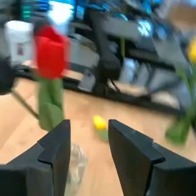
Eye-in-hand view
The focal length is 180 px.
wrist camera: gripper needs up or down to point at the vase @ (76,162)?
down
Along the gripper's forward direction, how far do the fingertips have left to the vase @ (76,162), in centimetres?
15.5
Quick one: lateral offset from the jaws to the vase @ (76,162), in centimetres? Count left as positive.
+0.5
